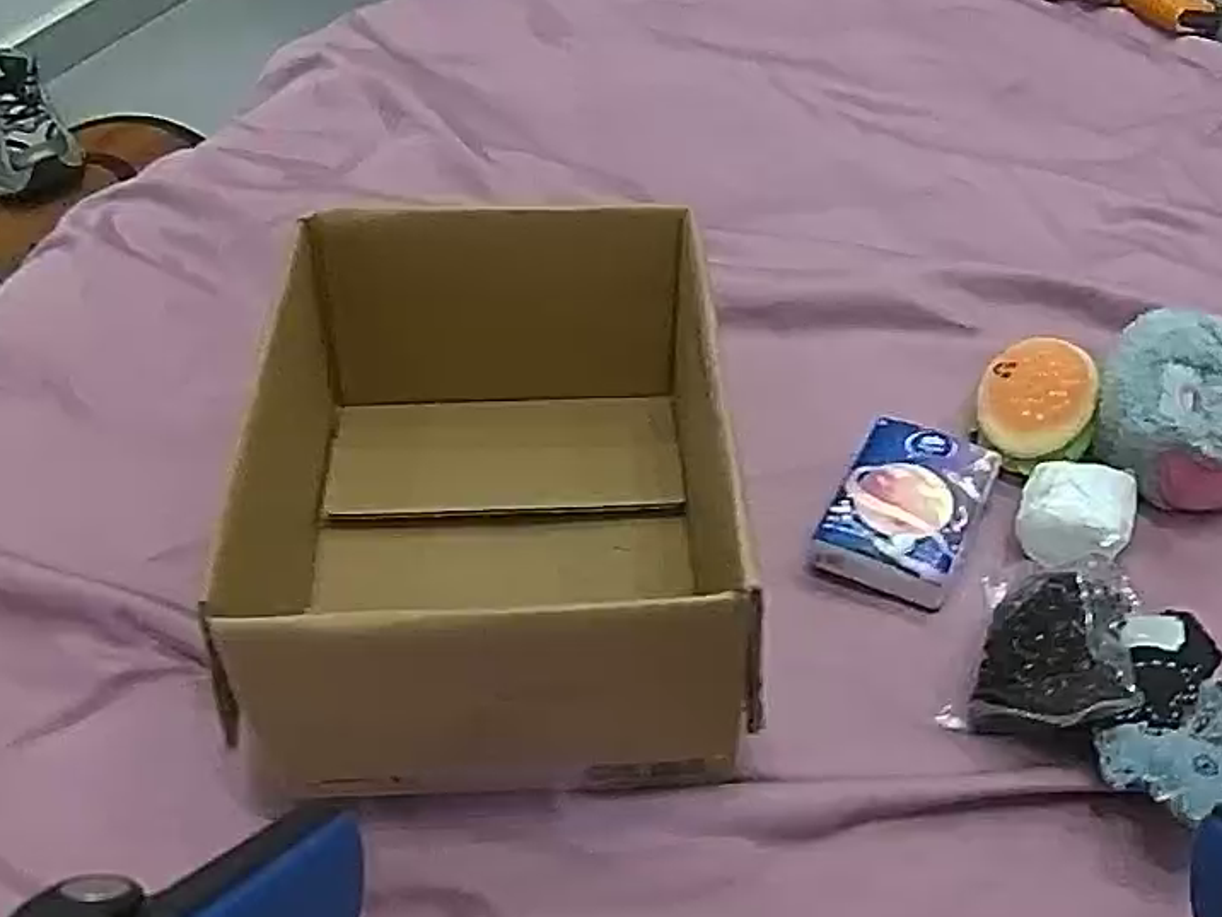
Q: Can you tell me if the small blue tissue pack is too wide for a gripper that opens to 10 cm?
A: no
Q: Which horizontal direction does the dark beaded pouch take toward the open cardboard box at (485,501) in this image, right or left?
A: left
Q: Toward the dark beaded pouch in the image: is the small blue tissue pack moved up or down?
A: down
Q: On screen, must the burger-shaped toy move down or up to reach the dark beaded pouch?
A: down
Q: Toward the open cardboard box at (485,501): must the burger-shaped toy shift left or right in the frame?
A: left
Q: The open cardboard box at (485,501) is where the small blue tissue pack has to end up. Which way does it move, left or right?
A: left
